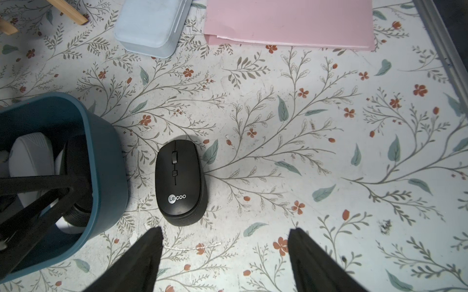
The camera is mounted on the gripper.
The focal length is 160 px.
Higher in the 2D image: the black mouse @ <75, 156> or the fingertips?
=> the black mouse @ <75, 156>
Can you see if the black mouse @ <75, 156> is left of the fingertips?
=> yes
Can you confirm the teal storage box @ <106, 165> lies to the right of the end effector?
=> no
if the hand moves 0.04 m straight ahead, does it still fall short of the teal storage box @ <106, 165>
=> yes
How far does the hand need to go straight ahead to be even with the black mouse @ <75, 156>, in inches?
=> 3.9 in
